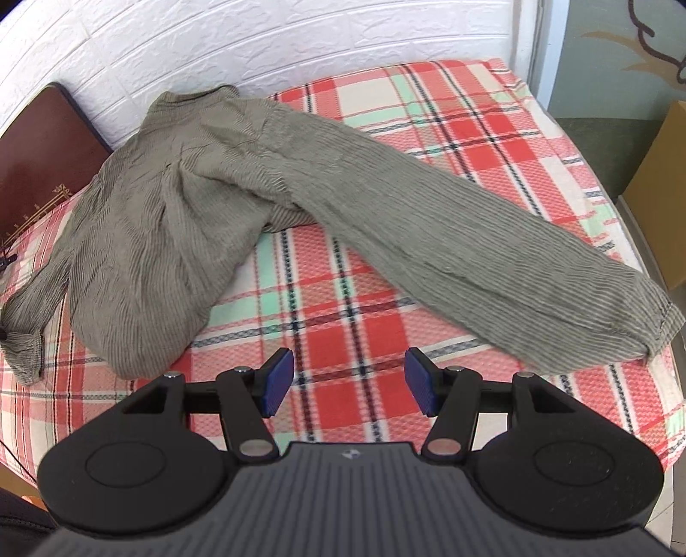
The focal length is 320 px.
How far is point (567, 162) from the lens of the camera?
289mm

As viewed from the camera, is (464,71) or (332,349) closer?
(332,349)

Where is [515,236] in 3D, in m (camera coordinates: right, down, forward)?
(0.152, -0.043, 0.266)

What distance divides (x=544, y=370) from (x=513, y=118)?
11.55 inches

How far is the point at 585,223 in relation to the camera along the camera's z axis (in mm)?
257

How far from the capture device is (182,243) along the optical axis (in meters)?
0.290

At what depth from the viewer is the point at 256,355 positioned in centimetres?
26.9

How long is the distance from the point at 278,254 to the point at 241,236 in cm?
4.0

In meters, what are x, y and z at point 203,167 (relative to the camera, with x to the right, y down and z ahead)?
(-0.161, -0.132, 0.333)

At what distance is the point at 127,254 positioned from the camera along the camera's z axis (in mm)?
313

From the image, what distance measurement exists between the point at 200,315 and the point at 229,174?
144 millimetres

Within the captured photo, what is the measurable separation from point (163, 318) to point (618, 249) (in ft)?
1.434

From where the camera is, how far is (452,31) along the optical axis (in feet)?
1.262

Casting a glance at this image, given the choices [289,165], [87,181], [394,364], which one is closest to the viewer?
[394,364]

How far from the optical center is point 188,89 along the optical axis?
41.9 centimetres

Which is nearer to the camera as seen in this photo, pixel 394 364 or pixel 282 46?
pixel 394 364

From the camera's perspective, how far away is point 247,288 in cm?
29.9
